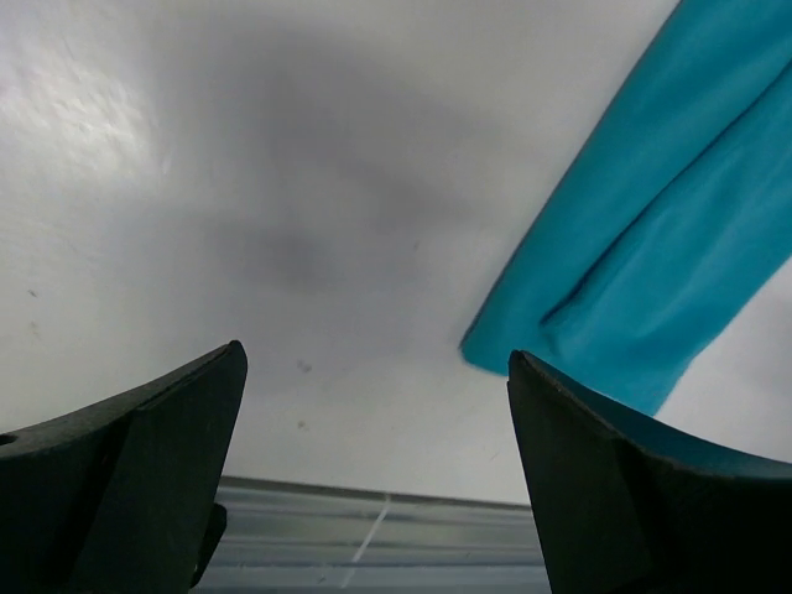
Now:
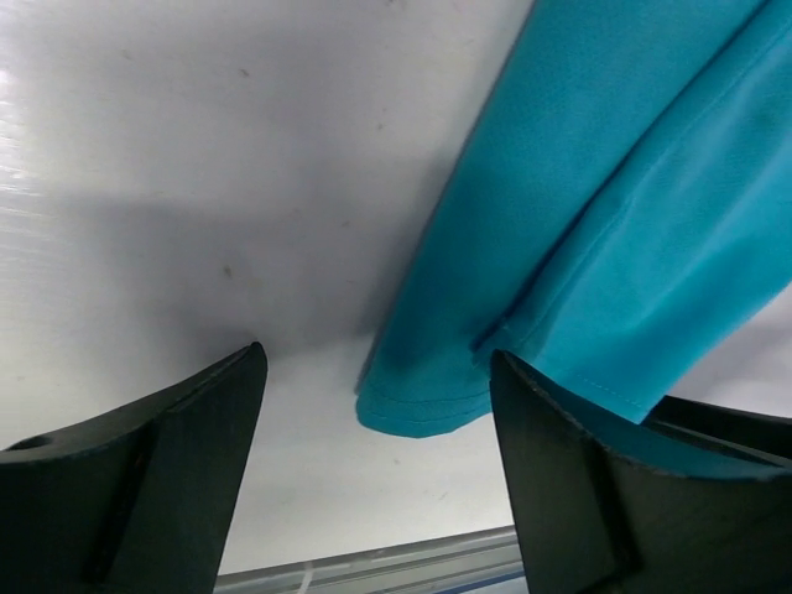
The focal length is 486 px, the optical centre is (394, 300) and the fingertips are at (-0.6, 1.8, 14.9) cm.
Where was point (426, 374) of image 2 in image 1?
[507, 338]
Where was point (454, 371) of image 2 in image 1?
[526, 336]
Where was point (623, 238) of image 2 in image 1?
[636, 266]
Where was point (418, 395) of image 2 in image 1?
[500, 352]
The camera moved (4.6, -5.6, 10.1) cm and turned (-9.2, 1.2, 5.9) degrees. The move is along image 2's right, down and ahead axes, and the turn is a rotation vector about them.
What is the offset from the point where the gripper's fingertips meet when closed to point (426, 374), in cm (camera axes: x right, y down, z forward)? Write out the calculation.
Same point in image 1: (507, 338)
Lens distortion: small
Without the rotation = (507, 338) rotated by (9.2, -1.2, -5.9) degrees = (496, 249)
Shift in y = 249 - 374 = -125 px
Pixels from centre = 249 - 300 = -51 px
Depth = (focal length * move down - pixels from centre * move ahead) / shift = (486 * (-5.6) - (-51) * 10.1) / (-125) = (-2721.6 - (-515.1)) / (-125) = -2206.5 / (-125) = 17.7 cm
Right of the camera = (x - centre x) * depth / focal length = (426 - 394) * 17.7 / 486 = 1.2 cm
Down from the camera = (y - centre y) * depth / focal length = (374 - 300) * 17.7 / 486 = 2.7 cm
Offset = (right, down, depth) - fingertips = (1.2, 2.7, 17.7) - (-0.6, 1.8, 14.9) = (1.8, 0.9, 2.8) cm
Between the fingers? no
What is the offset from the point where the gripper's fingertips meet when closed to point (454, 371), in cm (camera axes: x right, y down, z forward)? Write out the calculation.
Same point in image 1: (526, 336)
Lens distortion: small
Without the rotation = (526, 336) rotated by (9.2, -1.2, -5.9) degrees = (515, 245)
Shift in y = 245 - 371 = -126 px
Pixels from centre = 245 - 300 = -55 px
Depth = (focal length * move down - pixels from centre * move ahead) / shift = (486 * (-5.6) - (-55) * 10.1) / (-126) = (-2721.6 - (-555.5)) / (-126) = -2166.1 / (-126) = 17.2 cm
Right of the camera = (x - centre x) * depth / focal length = (454 - 394) * 17.2 / 486 = 2.1 cm
Down from the camera = (y - centre y) * depth / focal length = (371 - 300) * 17.2 / 486 = 2.5 cm
Offset = (right, down, depth) - fingertips = (2.1, 2.5, 17.2) - (-0.6, 1.8, 14.9) = (2.7, 0.7, 2.3) cm
Between the fingers? no
